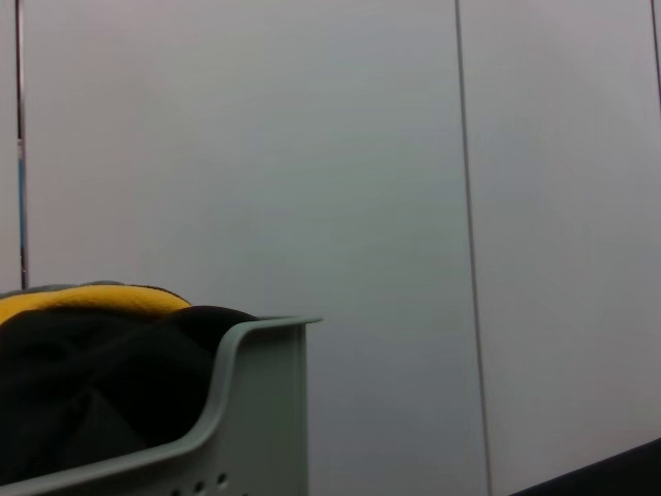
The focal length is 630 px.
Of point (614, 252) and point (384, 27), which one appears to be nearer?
point (384, 27)

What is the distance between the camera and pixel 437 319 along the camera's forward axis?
62.3cm

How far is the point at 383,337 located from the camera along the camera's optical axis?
1.922 feet

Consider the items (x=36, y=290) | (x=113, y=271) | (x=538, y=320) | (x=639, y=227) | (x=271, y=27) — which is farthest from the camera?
(x=639, y=227)

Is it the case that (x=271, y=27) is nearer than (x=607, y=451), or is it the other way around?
(x=271, y=27)

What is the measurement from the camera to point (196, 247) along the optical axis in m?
0.498

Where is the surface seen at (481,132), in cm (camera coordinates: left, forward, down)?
(-16.9, 67.5, -12.8)

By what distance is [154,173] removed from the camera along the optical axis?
0.485 m

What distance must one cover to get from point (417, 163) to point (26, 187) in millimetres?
354

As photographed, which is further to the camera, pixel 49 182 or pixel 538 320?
pixel 538 320

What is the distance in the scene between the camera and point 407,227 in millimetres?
613

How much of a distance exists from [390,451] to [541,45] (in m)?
0.489

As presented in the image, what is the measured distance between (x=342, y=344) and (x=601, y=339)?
37.9 cm

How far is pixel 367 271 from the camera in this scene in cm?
58.3

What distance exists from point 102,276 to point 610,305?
24.00 inches

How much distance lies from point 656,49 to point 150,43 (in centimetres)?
72.7

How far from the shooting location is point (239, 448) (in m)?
0.234

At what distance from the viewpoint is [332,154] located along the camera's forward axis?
0.571m

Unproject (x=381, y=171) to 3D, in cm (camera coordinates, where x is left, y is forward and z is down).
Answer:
(-5.5, 60.1, -7.7)

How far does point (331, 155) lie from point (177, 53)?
0.158m

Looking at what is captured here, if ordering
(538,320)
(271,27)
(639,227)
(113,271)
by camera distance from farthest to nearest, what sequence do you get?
(639,227), (538,320), (271,27), (113,271)

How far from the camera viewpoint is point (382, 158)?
0.602 metres

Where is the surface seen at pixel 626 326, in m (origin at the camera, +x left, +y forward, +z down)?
(-0.380, 0.797, 0.093)
